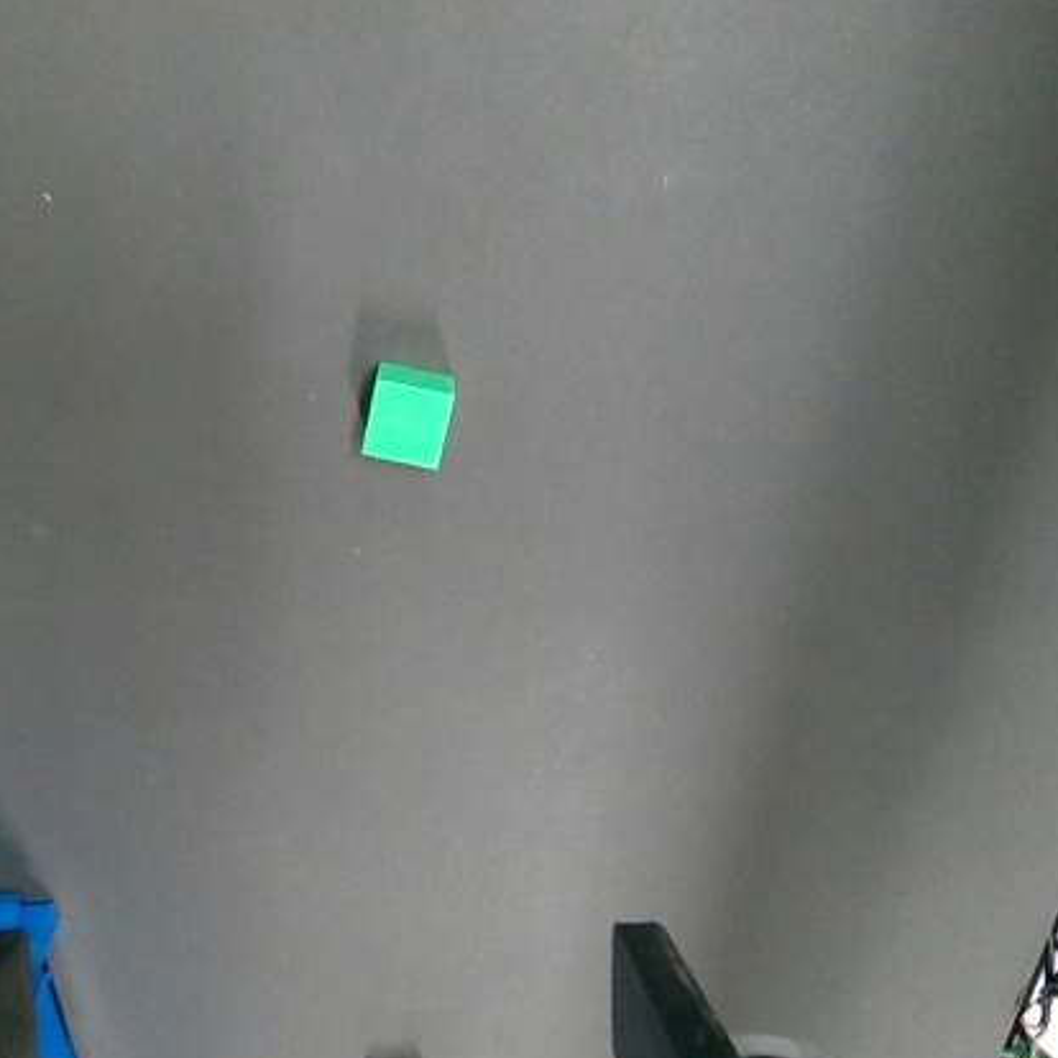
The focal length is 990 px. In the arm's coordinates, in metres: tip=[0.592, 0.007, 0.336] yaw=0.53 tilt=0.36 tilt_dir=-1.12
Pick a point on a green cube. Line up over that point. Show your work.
Green cube: pixel (407, 417)
Spot straight below the gripper: (384, 458)
Error right in the picture ≈ 0.011 m
Error up in the picture ≈ 0.018 m
Picture right, in the arm's axes = (cos(yaw), sin(yaw)) = (cos(0.53), sin(0.53)) = (0.863, 0.506)
Picture up, in the arm's axes = (-sin(yaw), cos(yaw)) = (-0.506, 0.863)
Move = error right × picture right + error up × picture up = 0.011 × (0.863, 0.506) + 0.018 × (-0.506, 0.863) = (0.000, 0.021) m
Target = tip + move = (0.592, 0.007) + (0.000, 0.021) = (0.592, 0.028) m
Length of the move = √(0.000² + 0.021²) = 0.021 m
Lined up before the move (within 0.02 m)? 0.021 ≥ 0.02, so no
